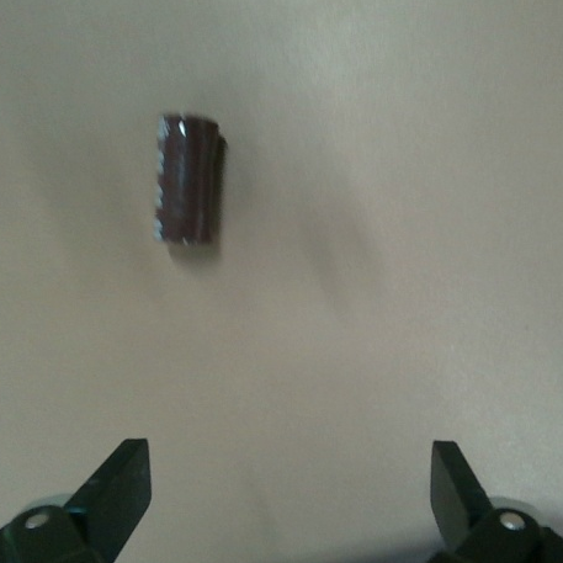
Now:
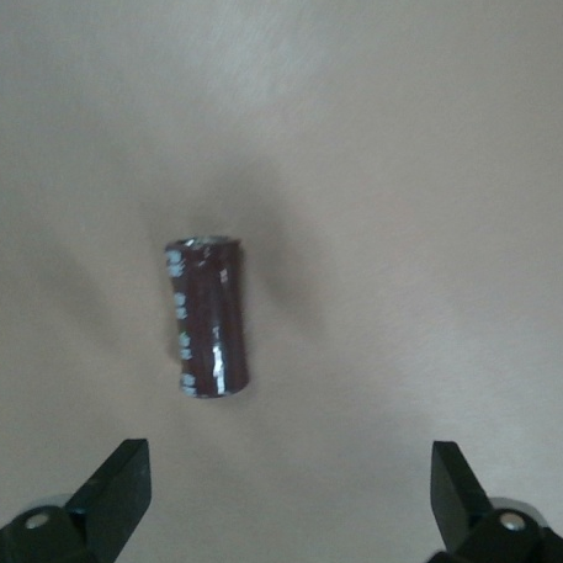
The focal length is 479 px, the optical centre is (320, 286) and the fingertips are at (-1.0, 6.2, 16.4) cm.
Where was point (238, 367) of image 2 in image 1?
[201, 224]
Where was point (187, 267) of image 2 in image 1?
[169, 132]
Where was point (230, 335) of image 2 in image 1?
[198, 195]
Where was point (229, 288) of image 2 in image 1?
[205, 161]
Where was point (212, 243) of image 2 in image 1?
[192, 116]
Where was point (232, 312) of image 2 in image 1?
[202, 177]
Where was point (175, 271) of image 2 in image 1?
[161, 136]
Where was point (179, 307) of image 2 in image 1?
[159, 164]
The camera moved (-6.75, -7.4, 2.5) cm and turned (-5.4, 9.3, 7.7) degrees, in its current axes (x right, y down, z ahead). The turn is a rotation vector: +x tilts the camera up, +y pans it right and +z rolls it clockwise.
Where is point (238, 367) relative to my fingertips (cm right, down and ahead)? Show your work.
In image 1: (201, 224)
Lens distortion: small
Without the rotation = (201, 224) rotated by (5.4, -9.3, -7.7) degrees = (101, 196)
Shift in y = 196 − 367 = -171 px
Pixels from centre = 196 − 286 = -90 px
Depth = (focal length × move down − pixels from centre × move ahead) ÷ shift = (479 × (-7.4) − (-90) × 2.5) ÷ (-171) = (-3544.6 − (-225)) ÷ (-171) = -3319.6 ÷ (-171) = 19.4 cm
Right of the camera = (x − centre x) × depth ÷ focal length = (238 − 320) × 19.4 ÷ 479 = -3.3 cm
Down from the camera = (y − centre y) × depth ÷ focal length = (367 − 286) × 19.4 ÷ 479 = 3.3 cm
Offset = (right, down, depth) − fingertips = (-3.3, 3.3, 19.4) − (-1.0, 6.2, 16.4) = (-2.3, -2.9, 3.0) cm
Would closing now pinch that exact spot? no
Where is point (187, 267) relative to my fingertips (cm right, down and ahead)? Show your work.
In image 1: (169, 132)
Lens distortion: small
Without the rotation = (169, 132) rotated by (5.4, -9.3, -7.7) degrees = (46, 97)
Shift in y = 97 − 267 = -170 px
Pixels from centre = 97 − 286 = -189 px
Depth = (focal length × move down − pixels from centre × move ahead) ÷ shift = (479 × (-7.4) − (-189) × 2.5) ÷ (-170) = (-3544.6 − (-472.5)) ÷ (-170) = -3072.1 ÷ (-170) = 18.1 cm
Right of the camera = (x − centre x) × depth ÷ focal length = (187 − 320) × 18.1 ÷ 479 = -5.0 cm
Down from the camera = (y − centre y) × depth ÷ focal length = (267 − 286) × 18.1 ÷ 479 = -0.7 cm
Offset = (right, down, depth) − fingertips = (-5.0, -0.7, 18.1) − (-1.0, 6.2, 16.4) = (-4.0, -6.9, 1.7) cm
Would closing now pinch that exact spot? no
